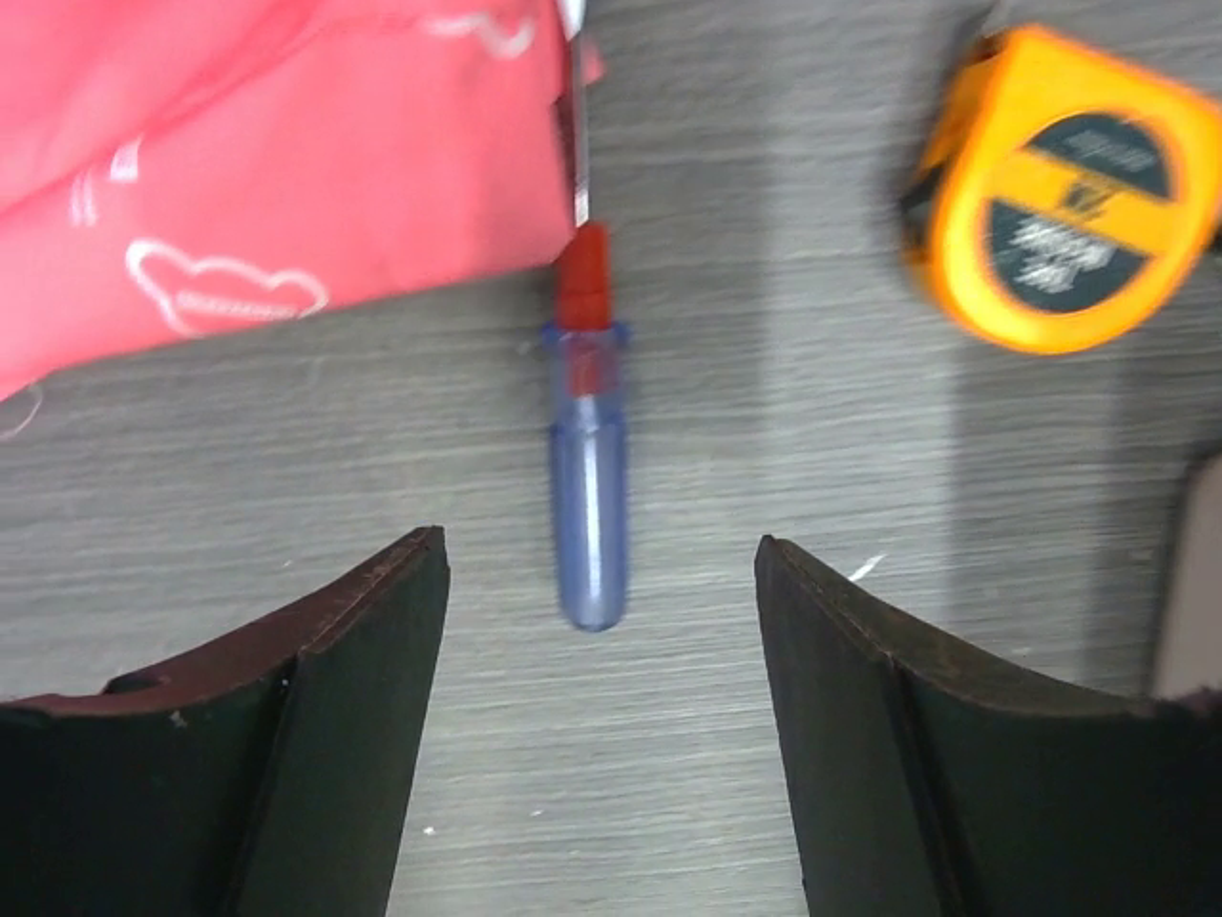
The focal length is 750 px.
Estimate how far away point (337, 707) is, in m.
0.090
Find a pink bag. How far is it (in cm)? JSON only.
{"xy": [222, 167], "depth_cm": 12.3}
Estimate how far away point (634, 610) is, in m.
0.215
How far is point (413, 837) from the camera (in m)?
0.249
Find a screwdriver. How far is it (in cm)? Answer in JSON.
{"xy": [583, 339], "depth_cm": 16.8}
